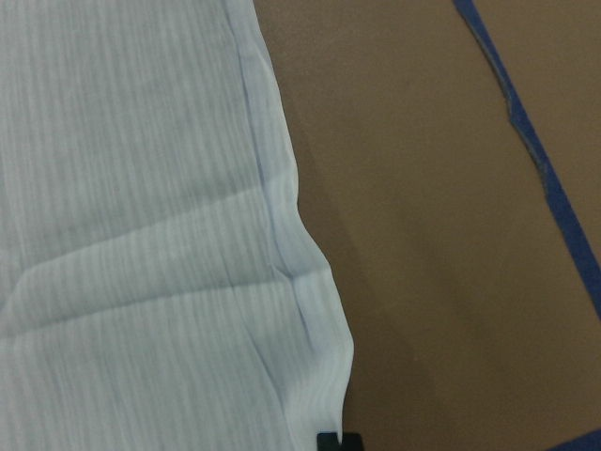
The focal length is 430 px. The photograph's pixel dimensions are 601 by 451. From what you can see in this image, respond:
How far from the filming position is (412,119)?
0.208 metres

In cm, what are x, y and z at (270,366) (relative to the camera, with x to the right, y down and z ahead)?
(-1.3, 6.0, 18.2)

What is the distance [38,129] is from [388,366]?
0.194 metres

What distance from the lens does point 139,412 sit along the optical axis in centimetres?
17.8

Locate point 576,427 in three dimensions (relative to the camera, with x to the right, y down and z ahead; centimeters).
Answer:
(11.4, 8.5, 18.0)

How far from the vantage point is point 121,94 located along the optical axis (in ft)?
0.687

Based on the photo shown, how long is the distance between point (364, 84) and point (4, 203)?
17.8 centimetres

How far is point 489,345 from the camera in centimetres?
18.7

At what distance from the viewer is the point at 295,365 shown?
18.2 cm

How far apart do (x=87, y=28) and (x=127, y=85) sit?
0.127 ft

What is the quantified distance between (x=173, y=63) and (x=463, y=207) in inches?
6.11

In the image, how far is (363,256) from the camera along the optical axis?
0.637 feet

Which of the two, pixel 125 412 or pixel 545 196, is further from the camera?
pixel 545 196

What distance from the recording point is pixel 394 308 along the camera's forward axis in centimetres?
18.9

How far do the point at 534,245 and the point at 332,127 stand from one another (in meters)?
0.107

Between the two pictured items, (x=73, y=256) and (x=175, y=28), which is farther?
(x=175, y=28)

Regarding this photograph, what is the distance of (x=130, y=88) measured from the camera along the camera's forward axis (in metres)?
0.210

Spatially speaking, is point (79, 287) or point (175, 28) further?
point (175, 28)

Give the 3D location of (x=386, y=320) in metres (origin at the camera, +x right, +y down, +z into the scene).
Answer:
(0.037, 0.042, 0.188)

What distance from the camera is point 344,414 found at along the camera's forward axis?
18.0 centimetres
